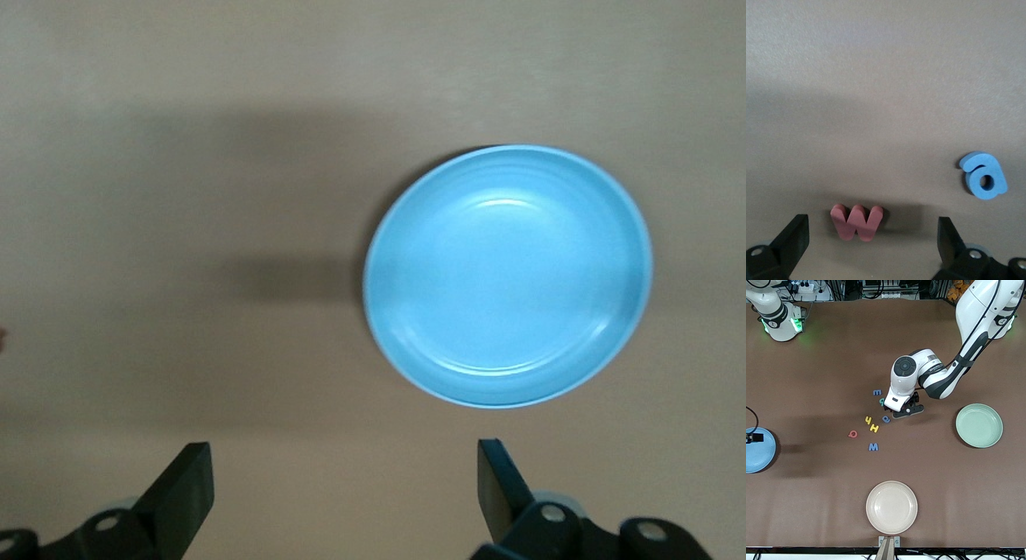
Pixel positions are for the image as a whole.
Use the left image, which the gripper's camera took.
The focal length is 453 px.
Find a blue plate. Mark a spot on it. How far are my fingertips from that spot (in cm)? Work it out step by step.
Where the fingertips would meet: pixel (345, 446), depth ≈ 16.4 cm
Blue plate: pixel (507, 273), depth ≈ 33.2 cm
Ahead = object depth − fingertip depth = 33.2 − 16.4 = 16.8 cm
Right of the fingertips ≈ 10.8 cm
Down from the fingertips ≈ -6.6 cm
Distance = √(ahead² + right² + down²) = √(16.8² + 10.8² + (-6.6)²) = 21.0 cm
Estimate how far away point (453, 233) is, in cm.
32.3
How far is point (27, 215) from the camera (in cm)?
33.3
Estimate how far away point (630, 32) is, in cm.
28.0
